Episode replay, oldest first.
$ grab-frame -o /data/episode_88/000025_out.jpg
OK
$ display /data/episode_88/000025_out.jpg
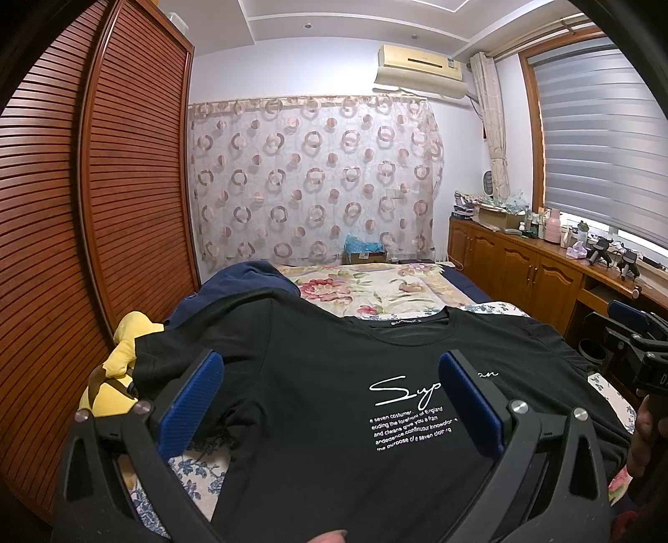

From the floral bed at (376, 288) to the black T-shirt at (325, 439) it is 1.10 meters.
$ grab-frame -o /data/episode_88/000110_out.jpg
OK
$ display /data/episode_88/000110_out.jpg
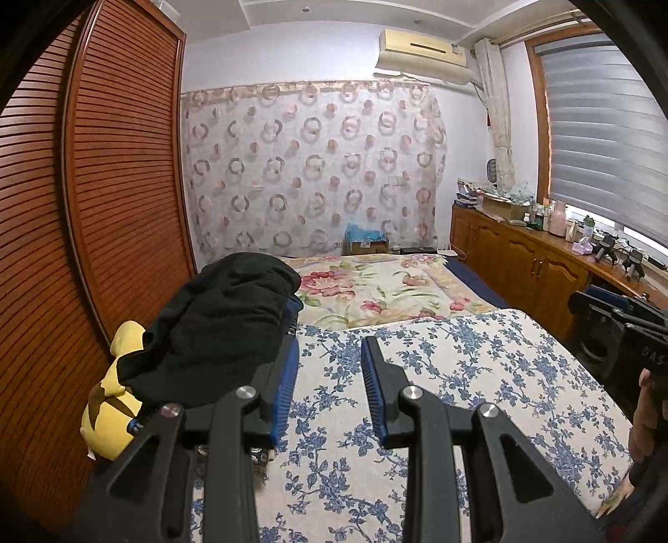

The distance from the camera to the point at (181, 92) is 1.46 meters.
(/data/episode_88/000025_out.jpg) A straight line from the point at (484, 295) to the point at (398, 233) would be 1.16 meters long.
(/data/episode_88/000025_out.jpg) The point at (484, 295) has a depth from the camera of 1.18 meters.
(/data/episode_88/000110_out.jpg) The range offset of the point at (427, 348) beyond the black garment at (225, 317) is 0.14 meters.
